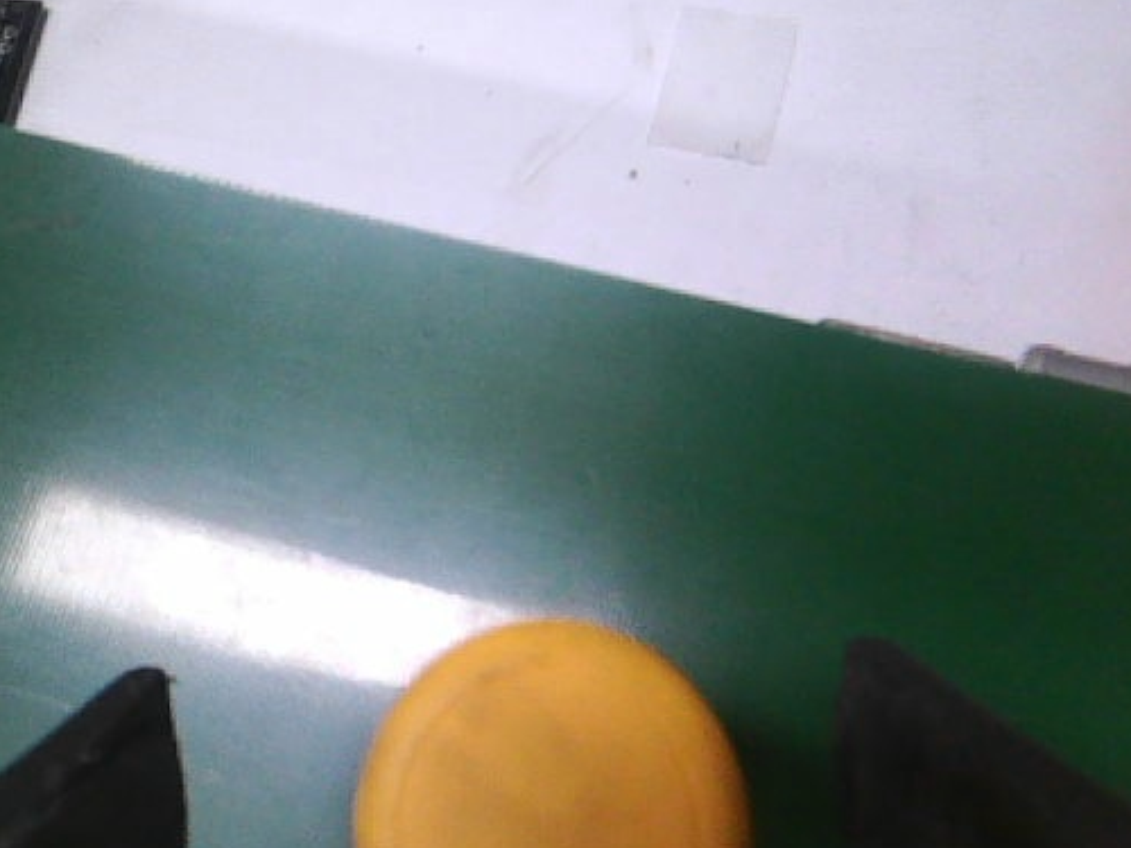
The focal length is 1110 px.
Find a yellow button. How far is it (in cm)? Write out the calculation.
Position in the image: (555, 842)
Endpoints: (356, 814), (747, 814)
Size in the image = 747 - 356 = 391 px
Physical size ≈ 4.5 cm
Distance from the camera = focal length · physical size / size in the image = 1110 · 4.5 / 391 = 12.8 cm
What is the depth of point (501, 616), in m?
0.185
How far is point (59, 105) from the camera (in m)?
0.305
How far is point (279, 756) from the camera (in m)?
0.183
